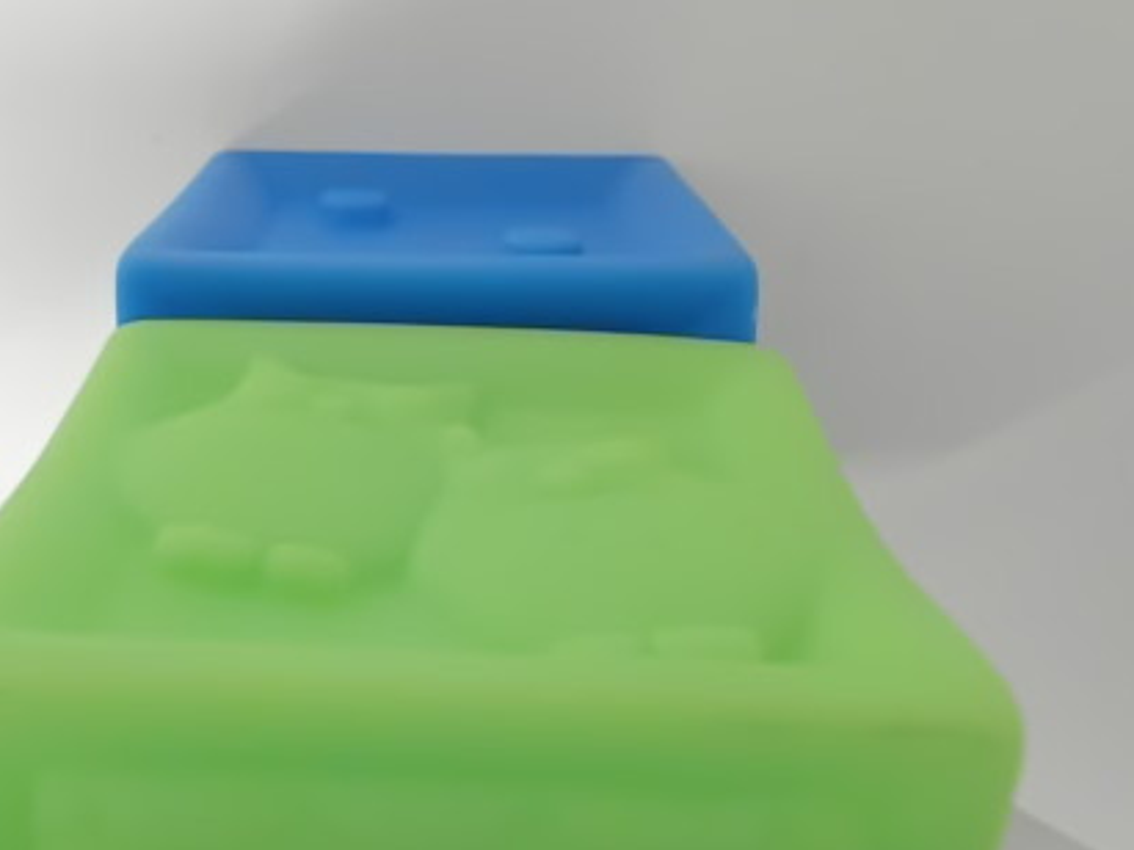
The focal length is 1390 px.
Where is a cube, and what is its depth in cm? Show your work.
Pixel: (600, 244)
Endpoints: (145, 232), (744, 248)
Size in the image = sqrt((744 - 145)^2 + (248 - 232)^2) = 599 px
Physical size ≈ 5.2 cm
Distance = focal length * physical size / size in the image = 1390 * 5.2 / 599 = 12.1 cm
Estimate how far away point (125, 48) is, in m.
0.159
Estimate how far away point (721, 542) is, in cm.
8.1
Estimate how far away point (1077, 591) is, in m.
0.180
